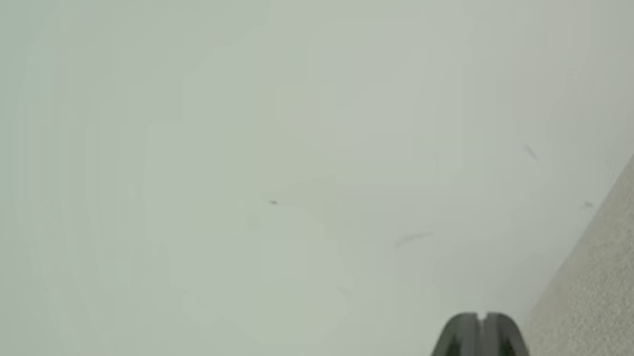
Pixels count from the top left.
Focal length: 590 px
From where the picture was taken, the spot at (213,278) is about 22.2 in away.
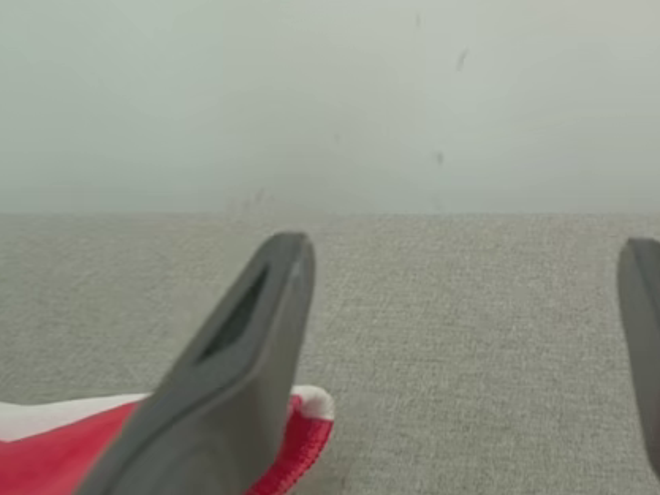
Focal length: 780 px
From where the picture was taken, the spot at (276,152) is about 28.2 in away.
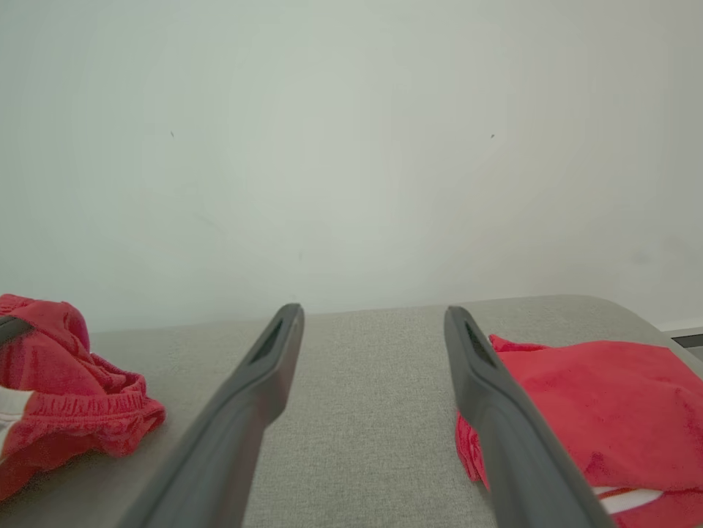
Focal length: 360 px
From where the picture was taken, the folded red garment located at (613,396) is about 9.9 in away.
